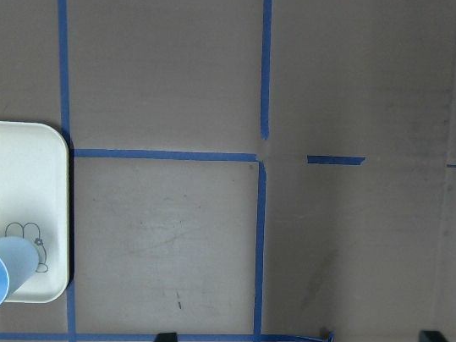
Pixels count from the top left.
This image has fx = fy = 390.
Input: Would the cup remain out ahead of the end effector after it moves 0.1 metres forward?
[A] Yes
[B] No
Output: A
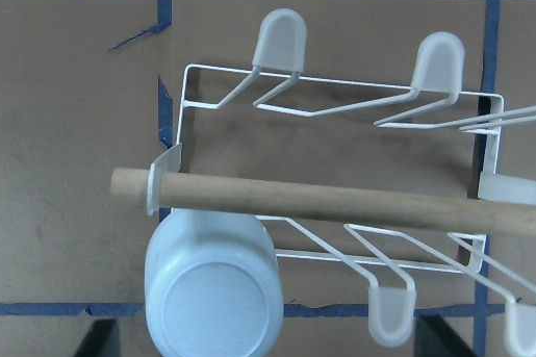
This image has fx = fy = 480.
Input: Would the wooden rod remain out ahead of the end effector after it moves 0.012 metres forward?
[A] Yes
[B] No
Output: A
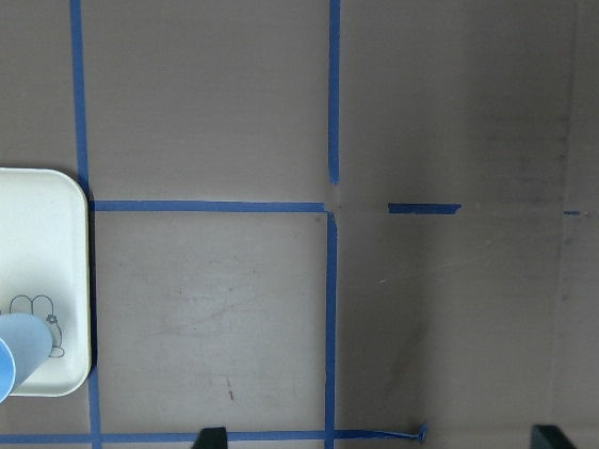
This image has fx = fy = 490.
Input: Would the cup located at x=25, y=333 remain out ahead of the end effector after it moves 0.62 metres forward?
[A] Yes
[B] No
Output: B
